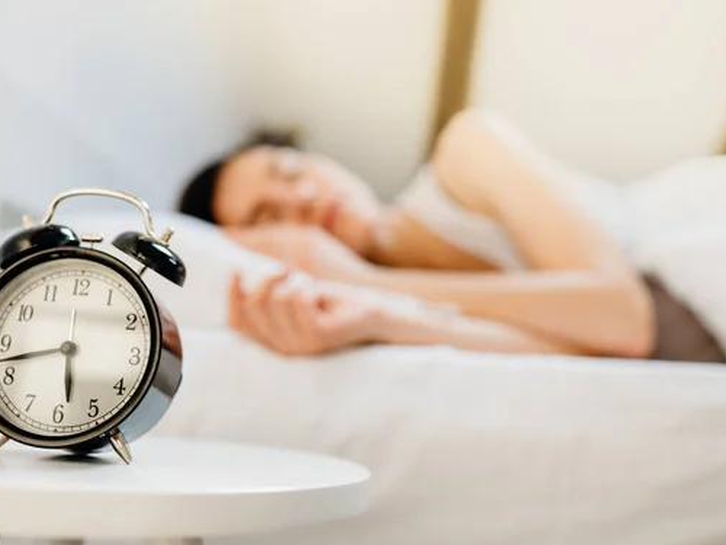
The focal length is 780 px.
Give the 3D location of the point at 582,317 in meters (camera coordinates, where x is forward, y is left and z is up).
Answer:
(0.93, -0.26, -0.05)

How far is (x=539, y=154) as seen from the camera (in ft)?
3.19

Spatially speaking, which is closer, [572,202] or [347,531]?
[347,531]

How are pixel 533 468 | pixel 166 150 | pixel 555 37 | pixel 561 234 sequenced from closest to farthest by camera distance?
pixel 533 468, pixel 555 37, pixel 561 234, pixel 166 150

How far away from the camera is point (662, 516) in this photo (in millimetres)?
709

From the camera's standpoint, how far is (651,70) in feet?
2.68

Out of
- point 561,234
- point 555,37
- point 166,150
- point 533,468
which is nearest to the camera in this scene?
point 533,468

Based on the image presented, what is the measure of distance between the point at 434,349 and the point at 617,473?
22cm

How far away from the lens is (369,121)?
1.03 metres

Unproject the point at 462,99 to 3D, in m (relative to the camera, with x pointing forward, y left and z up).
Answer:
(0.95, -0.12, 0.21)

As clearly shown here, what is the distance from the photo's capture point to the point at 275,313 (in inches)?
31.9

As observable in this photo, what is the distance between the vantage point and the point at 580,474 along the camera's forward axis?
718 millimetres

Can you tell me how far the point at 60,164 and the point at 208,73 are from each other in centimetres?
25

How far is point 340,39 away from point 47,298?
22.7 inches

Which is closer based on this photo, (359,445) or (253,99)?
(359,445)

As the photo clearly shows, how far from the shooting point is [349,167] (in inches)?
43.6

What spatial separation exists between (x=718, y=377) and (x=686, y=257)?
228mm

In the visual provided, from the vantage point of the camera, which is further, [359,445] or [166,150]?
[166,150]

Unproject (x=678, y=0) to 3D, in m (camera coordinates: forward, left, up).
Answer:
(0.78, -0.32, 0.27)

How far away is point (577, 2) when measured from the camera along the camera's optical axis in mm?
833

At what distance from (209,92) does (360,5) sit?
29 centimetres

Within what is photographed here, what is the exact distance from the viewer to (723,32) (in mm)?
763

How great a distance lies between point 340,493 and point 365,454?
0.30 m
